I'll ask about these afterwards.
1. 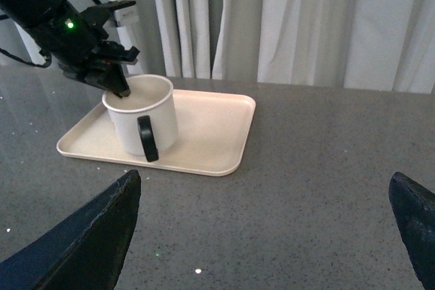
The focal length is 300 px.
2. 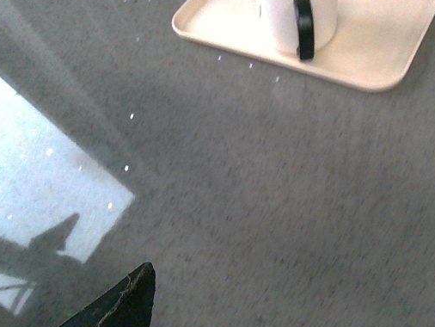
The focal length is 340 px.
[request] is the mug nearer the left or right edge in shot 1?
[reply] Left.
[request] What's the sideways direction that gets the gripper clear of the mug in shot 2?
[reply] Left.
